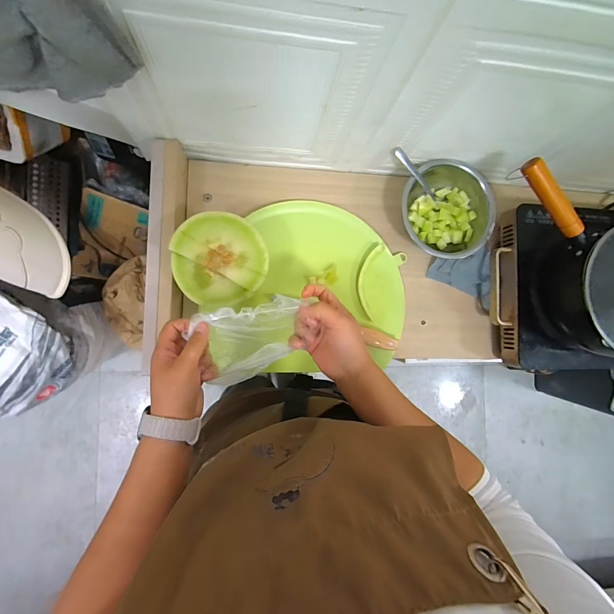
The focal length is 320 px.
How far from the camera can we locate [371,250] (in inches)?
22.16

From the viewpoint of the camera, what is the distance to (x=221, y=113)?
43.2 centimetres

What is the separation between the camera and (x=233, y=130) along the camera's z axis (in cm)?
47.5

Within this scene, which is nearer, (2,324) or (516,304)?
(516,304)

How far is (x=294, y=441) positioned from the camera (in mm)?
346

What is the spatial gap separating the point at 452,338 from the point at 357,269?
225 millimetres

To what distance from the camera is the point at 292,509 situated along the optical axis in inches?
8.57

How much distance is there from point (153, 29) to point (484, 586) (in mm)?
507

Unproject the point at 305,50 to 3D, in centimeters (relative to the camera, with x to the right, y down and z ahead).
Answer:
(-0.2, -25.9, 32.5)

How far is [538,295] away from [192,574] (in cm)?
60.5

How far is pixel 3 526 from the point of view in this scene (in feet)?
4.06

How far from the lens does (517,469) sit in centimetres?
147.9

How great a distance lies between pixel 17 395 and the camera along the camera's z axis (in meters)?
0.79

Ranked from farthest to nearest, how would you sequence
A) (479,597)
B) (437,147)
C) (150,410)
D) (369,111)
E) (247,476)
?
(437,147), (369,111), (150,410), (247,476), (479,597)

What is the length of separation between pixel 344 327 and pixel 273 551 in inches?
9.38

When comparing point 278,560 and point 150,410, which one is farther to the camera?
point 150,410

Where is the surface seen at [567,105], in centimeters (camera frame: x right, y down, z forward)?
(35.1, -27.2, 43.5)

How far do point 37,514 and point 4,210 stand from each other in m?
1.45

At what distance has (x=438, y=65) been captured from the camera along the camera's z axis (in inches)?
13.47

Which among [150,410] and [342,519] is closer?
[342,519]

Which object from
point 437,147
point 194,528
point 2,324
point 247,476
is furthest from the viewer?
point 2,324

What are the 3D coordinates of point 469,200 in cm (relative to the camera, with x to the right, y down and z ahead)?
(29.4, -19.3, 58.3)

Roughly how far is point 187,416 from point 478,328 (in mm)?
524
